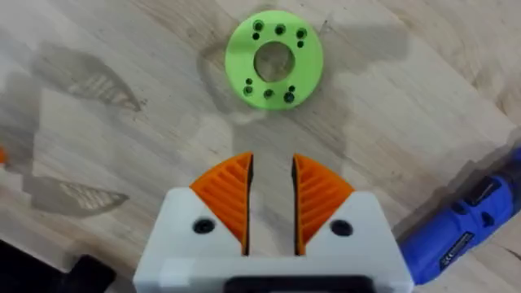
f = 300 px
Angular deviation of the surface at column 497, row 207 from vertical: 80 degrees
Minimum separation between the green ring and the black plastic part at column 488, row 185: 199 mm
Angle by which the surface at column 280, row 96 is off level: 8 degrees
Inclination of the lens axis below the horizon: 70 degrees
